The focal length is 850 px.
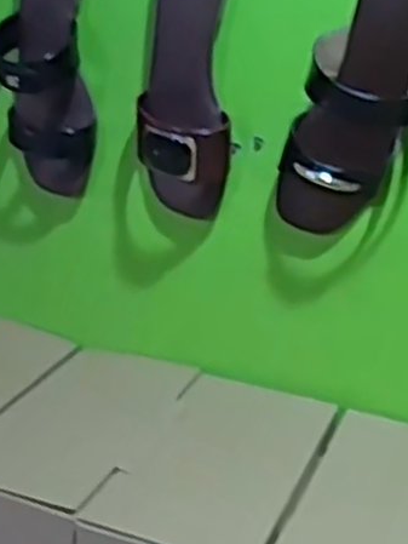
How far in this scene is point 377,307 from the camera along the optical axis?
801 mm

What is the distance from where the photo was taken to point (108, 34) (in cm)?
78.9

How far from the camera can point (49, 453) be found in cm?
70.1

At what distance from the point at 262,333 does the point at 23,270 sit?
0.942 ft

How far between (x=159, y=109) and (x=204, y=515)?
36.5 cm

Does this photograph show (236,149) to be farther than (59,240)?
No

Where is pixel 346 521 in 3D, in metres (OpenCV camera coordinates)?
(0.112, 0.197, 0.665)

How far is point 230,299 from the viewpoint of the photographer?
0.846 metres

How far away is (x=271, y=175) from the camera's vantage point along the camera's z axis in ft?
2.581

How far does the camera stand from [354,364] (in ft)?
2.696

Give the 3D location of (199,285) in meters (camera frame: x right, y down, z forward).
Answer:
(-0.005, 0.014, 0.861)

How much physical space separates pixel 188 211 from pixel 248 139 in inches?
3.62

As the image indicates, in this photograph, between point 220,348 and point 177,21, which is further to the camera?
point 220,348

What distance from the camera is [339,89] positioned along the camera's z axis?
0.709m

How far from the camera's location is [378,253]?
785 millimetres

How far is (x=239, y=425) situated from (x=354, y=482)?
0.386ft

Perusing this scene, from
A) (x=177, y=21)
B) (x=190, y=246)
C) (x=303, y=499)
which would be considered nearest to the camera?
(x=303, y=499)

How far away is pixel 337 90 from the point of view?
714 mm

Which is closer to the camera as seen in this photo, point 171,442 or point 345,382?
point 171,442

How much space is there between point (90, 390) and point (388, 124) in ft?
1.206

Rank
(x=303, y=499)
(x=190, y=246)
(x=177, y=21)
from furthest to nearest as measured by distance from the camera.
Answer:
(x=190, y=246) → (x=177, y=21) → (x=303, y=499)

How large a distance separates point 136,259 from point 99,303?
0.257 feet

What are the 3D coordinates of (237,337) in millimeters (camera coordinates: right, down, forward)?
(34, 67, 859)
